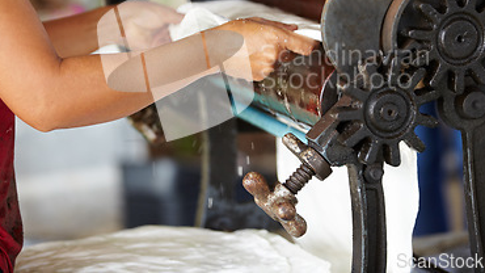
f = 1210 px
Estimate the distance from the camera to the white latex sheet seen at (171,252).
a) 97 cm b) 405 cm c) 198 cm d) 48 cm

c

